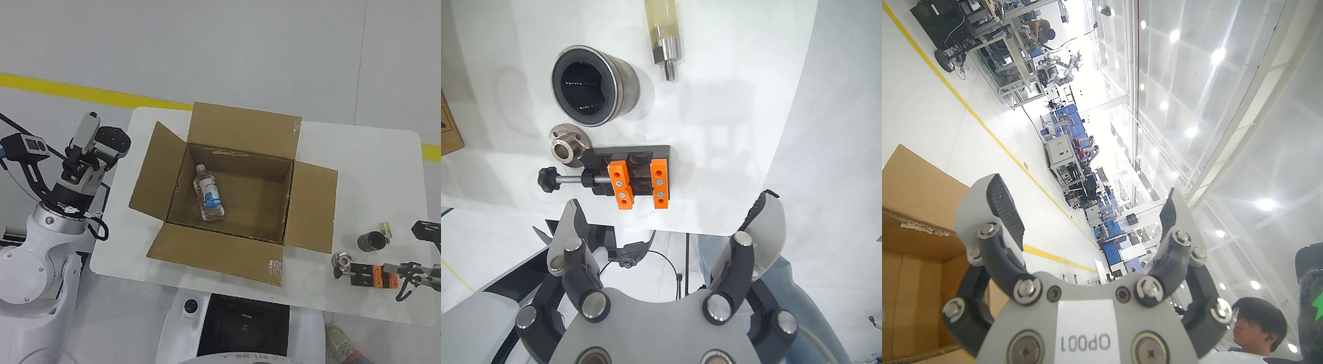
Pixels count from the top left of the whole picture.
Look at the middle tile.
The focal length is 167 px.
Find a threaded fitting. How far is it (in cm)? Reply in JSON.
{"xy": [665, 45], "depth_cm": 13.1}
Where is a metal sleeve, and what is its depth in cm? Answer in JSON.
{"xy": [596, 87], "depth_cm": 16.6}
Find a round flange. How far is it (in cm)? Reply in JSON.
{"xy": [567, 145], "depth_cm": 19.3}
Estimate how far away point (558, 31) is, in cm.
15.1
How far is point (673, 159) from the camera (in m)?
0.209
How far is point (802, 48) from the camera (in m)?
0.133
